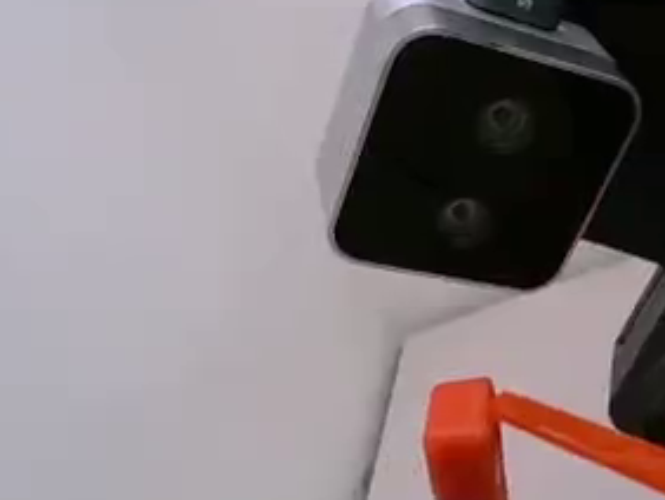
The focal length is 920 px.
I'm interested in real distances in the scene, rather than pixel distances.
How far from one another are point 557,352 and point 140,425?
424mm

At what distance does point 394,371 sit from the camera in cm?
102.3

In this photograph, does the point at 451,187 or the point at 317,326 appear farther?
the point at 317,326

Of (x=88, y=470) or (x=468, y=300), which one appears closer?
(x=88, y=470)

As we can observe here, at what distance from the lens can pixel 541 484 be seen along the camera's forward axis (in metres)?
0.732

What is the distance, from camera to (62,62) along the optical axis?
0.724 metres

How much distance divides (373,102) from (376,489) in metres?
0.752

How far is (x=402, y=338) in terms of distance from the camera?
3.523ft

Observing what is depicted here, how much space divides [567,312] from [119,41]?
1.652 ft

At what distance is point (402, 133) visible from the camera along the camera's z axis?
0.137 m

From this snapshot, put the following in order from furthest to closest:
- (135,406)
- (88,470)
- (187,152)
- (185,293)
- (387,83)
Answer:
(187,152) → (185,293) → (135,406) → (88,470) → (387,83)

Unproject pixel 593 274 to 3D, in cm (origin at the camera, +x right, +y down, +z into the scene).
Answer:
(28.7, 2.8, 98.7)

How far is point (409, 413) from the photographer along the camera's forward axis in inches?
36.60

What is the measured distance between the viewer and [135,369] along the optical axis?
65.9 cm

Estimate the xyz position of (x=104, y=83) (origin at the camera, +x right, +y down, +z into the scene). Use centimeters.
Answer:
(-17.3, -13.0, 76.0)

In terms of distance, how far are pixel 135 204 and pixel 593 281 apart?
1.619 feet

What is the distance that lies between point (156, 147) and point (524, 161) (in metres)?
0.675

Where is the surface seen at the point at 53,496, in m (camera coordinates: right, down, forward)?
(-0.154, 0.139, 0.555)

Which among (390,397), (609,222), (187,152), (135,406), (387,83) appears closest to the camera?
(387,83)

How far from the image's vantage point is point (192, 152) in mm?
836

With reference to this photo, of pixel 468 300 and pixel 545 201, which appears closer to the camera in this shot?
pixel 545 201

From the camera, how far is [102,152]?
723mm

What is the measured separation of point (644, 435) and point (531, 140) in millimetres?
60
